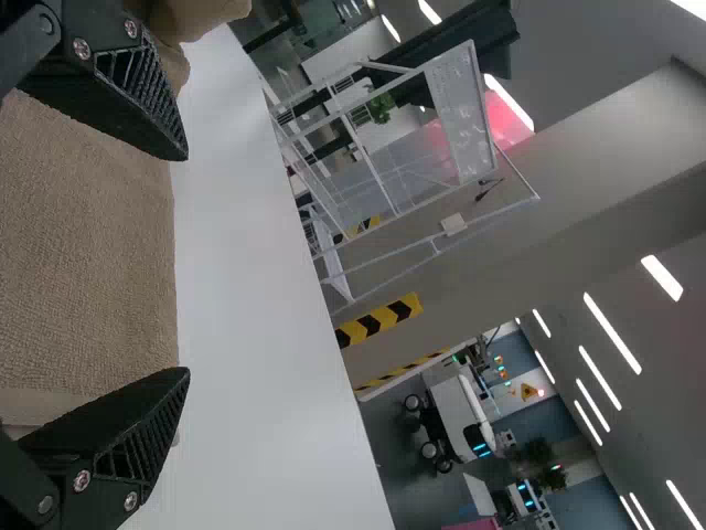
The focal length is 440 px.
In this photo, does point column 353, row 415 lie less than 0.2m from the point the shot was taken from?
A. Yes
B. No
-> B.
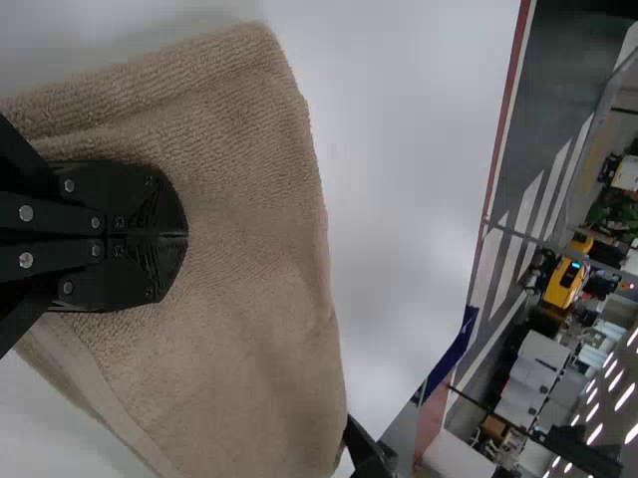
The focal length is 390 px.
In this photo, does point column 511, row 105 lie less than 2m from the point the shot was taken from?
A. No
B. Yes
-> A.
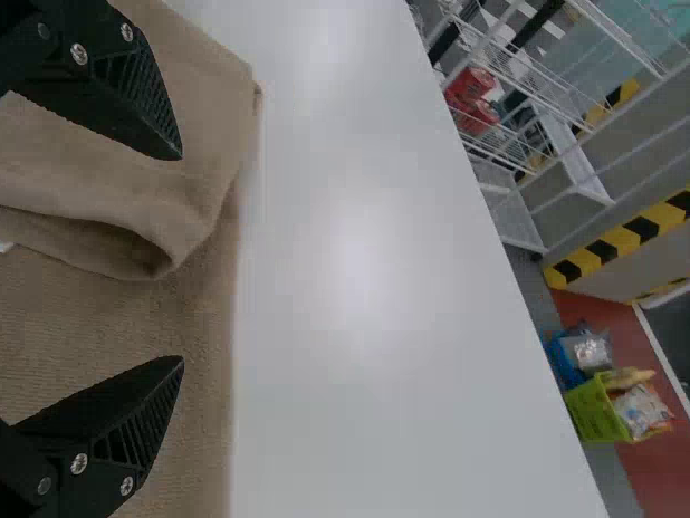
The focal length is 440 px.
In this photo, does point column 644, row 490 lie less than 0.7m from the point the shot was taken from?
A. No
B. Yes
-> A.
